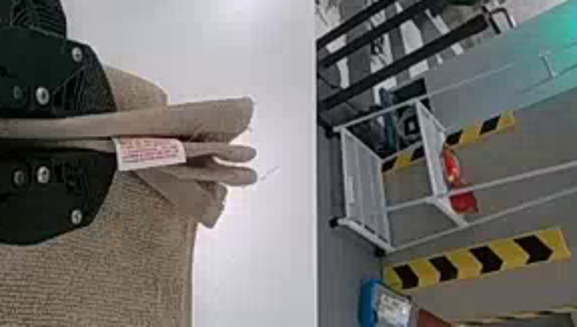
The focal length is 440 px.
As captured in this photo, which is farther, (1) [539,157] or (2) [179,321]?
(1) [539,157]

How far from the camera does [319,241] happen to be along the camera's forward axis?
1.927 metres

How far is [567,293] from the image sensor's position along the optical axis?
213.8 cm

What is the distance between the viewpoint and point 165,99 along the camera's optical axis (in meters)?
0.328

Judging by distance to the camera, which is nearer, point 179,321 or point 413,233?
point 179,321

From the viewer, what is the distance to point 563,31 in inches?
85.88

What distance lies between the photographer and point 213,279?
12.50 inches

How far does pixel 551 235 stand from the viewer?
1.797 m

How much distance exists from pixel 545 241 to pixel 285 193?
1.751 meters

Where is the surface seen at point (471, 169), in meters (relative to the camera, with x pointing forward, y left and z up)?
(2.157, -0.882, -0.026)

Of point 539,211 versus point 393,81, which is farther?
point 393,81

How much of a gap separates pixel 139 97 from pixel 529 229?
6.366 feet

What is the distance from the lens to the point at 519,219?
1899 millimetres

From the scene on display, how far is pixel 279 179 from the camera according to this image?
422mm

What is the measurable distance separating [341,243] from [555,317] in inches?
162.22

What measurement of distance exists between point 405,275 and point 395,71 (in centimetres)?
98.7

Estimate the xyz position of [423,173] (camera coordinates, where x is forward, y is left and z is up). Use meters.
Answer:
(2.323, -0.702, -0.049)

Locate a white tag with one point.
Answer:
(149, 153)
